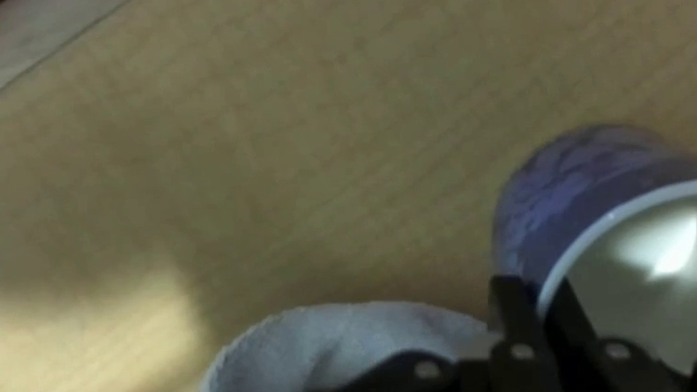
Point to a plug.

not visible

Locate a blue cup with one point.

(x=677, y=272)

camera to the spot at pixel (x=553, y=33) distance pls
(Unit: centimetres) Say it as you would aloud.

twenty-two centimetres

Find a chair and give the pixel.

not in view

